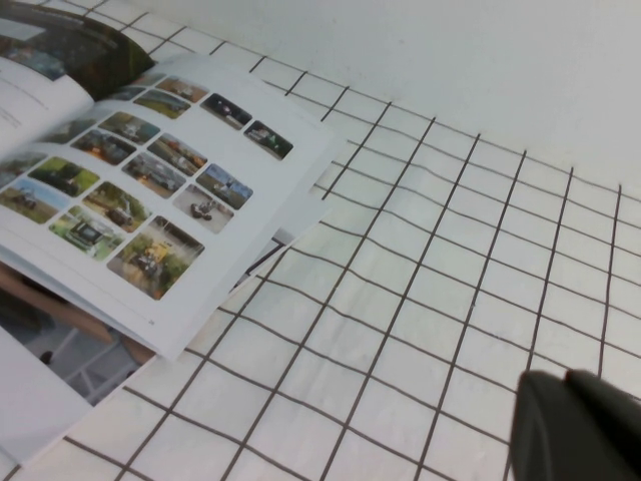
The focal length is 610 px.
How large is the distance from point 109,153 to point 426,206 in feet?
0.862

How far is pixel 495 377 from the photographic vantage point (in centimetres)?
41.8

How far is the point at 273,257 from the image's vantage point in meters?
0.455

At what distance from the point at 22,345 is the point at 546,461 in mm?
344

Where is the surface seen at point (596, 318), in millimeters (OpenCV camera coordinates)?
(216, 50, 476)

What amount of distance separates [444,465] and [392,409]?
0.045 metres

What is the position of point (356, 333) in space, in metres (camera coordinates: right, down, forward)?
(0.026, 0.055, 0.421)

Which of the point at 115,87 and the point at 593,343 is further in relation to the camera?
the point at 115,87

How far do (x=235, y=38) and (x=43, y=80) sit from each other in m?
0.217

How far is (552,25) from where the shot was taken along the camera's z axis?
1.765 feet

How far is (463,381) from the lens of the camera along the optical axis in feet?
1.348

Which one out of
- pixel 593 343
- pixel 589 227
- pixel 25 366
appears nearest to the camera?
pixel 25 366

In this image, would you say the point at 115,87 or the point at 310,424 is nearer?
the point at 310,424

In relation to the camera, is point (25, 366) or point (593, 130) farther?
point (593, 130)

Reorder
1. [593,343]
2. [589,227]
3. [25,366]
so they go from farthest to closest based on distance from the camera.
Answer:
[589,227] > [593,343] > [25,366]

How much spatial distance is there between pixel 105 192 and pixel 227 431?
0.186m

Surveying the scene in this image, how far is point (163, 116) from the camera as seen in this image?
49.5 cm

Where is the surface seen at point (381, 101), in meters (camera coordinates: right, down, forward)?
(0.065, -0.158, 0.634)

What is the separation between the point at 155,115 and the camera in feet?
1.620

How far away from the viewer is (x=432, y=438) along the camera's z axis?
0.377 metres

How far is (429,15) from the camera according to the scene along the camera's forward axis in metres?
0.573

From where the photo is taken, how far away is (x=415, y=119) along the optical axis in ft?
2.040

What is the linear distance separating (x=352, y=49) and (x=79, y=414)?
1.454 feet
